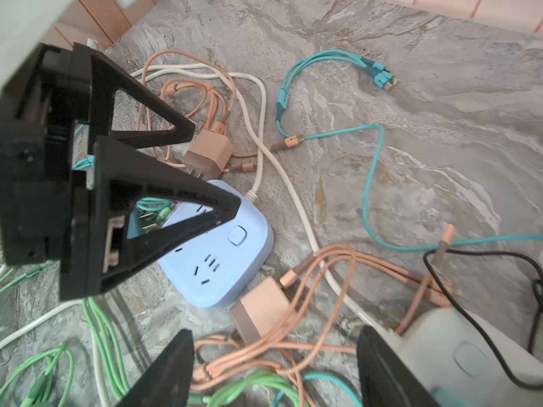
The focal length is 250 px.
Q: my fingertips and the blue socket: how far apart? (in centimeters)
A: Approximately 13.4 cm.
